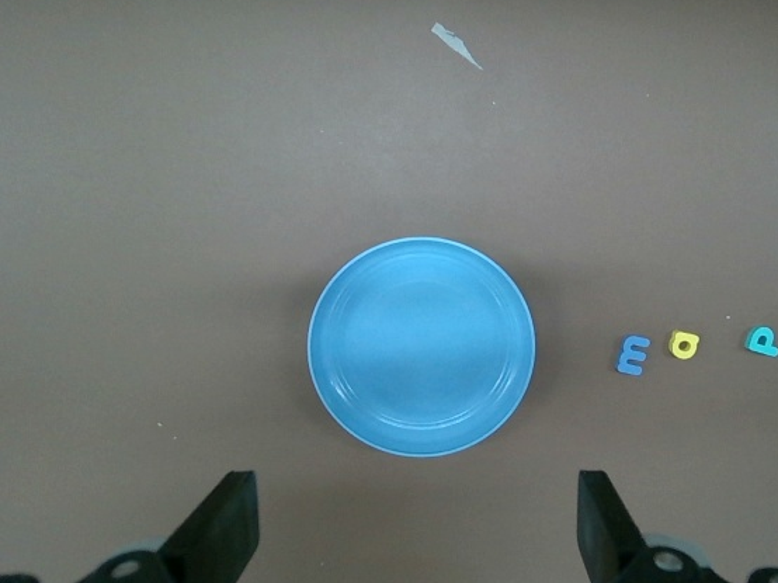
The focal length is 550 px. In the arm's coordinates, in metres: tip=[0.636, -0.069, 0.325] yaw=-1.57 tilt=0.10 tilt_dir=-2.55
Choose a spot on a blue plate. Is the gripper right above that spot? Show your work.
Blue plate: pixel (423, 347)
Going straight down, the gripper lands at: (422, 286)
Gap right in the image ≈ 0.000 m
Gap up in the image ≈ -0.056 m
Image right, in the arm's axes = (cos(yaw), sin(yaw)) = (cos(-1.57), sin(-1.57)) = (0.001, -1.000)
Image up, in the arm's axes = (-sin(yaw), cos(yaw)) = (1.000, 0.001)
Move = gap right × image right + gap up × image up = 0.000 × (0.001, -1.000) + (-0.056) × (1.000, 0.001) = (-0.056, 0.000) m
Goal = tip + move = (0.636, -0.069) + (-0.056, 0.000) = (0.580, -0.069) m
Length of the move = √((-0.056)² + 0.000²) = 0.056 m
Lined up (within 0.02 m)? 0.056 ≥ 0.02, so no
